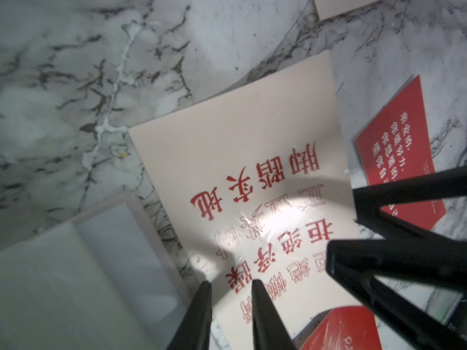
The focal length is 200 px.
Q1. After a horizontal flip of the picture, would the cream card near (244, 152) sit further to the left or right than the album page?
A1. left

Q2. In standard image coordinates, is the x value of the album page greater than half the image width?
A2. no

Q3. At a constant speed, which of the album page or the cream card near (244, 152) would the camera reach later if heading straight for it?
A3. the cream card

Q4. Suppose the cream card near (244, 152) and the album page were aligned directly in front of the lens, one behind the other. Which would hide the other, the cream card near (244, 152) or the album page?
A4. the album page

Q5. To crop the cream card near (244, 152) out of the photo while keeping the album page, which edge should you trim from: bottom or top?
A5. top

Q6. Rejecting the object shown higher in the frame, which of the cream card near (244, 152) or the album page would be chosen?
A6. the album page

